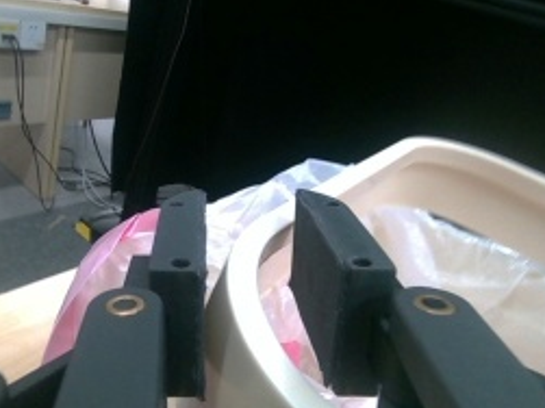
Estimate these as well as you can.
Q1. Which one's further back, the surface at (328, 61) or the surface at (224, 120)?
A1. The surface at (224, 120).

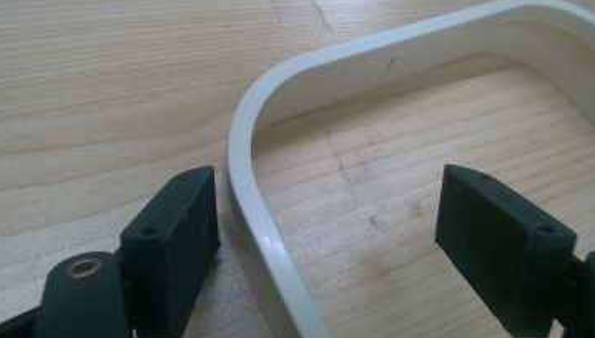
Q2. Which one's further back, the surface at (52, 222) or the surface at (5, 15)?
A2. The surface at (5, 15).

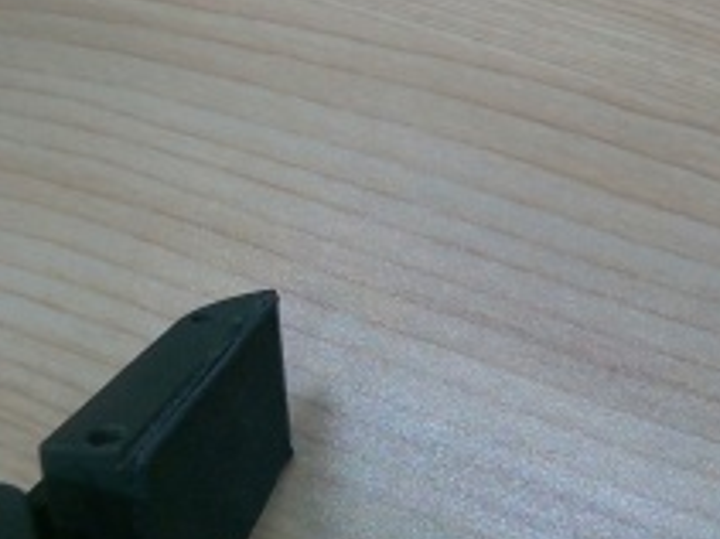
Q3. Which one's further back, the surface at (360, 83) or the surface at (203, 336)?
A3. The surface at (360, 83).

